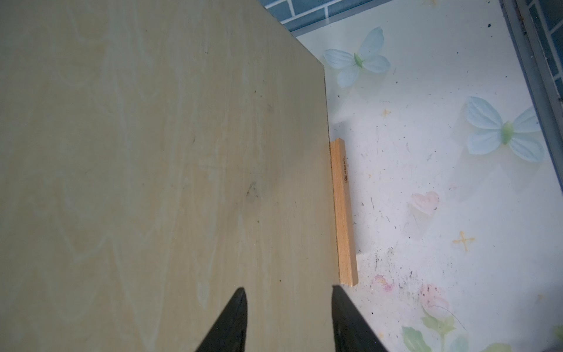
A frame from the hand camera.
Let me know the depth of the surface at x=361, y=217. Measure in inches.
12.7
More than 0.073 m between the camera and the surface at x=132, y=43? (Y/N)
Y.
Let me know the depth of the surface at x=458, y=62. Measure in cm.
31.0
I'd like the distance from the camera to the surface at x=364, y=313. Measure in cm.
30.5
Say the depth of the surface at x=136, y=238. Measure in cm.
11.3
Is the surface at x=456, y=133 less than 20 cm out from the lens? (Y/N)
N.
